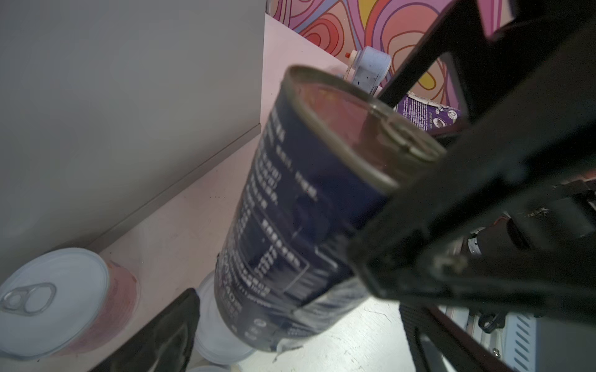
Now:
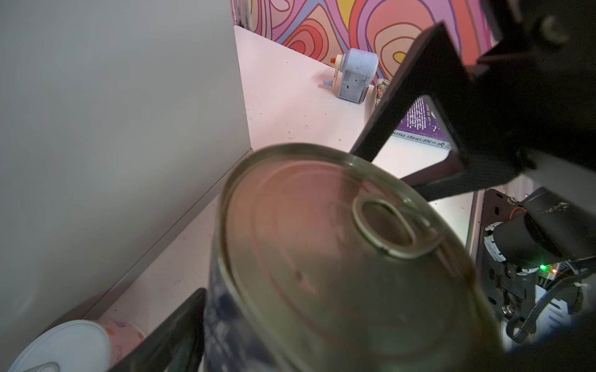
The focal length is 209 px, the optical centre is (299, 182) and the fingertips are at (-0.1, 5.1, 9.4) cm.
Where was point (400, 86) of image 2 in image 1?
[428, 41]
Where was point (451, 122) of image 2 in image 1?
[465, 80]
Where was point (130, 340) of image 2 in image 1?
[125, 280]
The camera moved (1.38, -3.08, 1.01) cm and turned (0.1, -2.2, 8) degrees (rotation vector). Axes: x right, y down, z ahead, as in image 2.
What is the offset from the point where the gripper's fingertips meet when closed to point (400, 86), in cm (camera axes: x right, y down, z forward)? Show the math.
Same point in image 1: (428, 41)
Lens distortion: small
With the camera's turn undone = (428, 41) rotated by (-0.1, 2.2, -8) degrees = (418, 21)
Shift in y = 21 - 86 = -65 px
Pixels from centre = 21 - 182 = -161 px
Depth = (focal length * move down - pixels from centre * move ahead) / shift = (209 * (-3.08) - (-161) * 1.01) / (-65) = (-643.72 - (-162.61)) / (-65) = -481.11 / (-65) = 7.4 cm
Right of the camera ≈ 3.6 cm
Down from the camera ≈ -3.2 cm
From the fingertips = (right, down, depth) - fingertips = (3.6, -3.2, 7.4) - (-0.1, 5.1, 9.4) = (3.7, -8.3, -2.0) cm
Would the fingertips close on that exact spot? no
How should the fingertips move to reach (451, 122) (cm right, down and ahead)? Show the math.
Same point in image 1: (465, 80)
Lens distortion: small
With the camera's turn undone = (465, 80) rotated by (-0.1, 2.2, -8) degrees = (462, 54)
Shift in y = 54 - 122 = -68 px
Pixels from centre = 54 - 182 = -128 px
Depth = (focal length * move down - pixels from centre * move ahead) / shift = (209 * (-3.08) - (-128) * 1.01) / (-68) = (-643.72 - (-129.28)) / (-68) = -514.44 / (-68) = 7.6 cm
Right of the camera ≈ 5.5 cm
Down from the camera ≈ -2.0 cm
From the fingertips = (right, down, depth) - fingertips = (5.5, -2.0, 7.6) - (-0.1, 5.1, 9.4) = (5.6, -7.1, -1.8) cm
Would the fingertips close on that exact spot? no
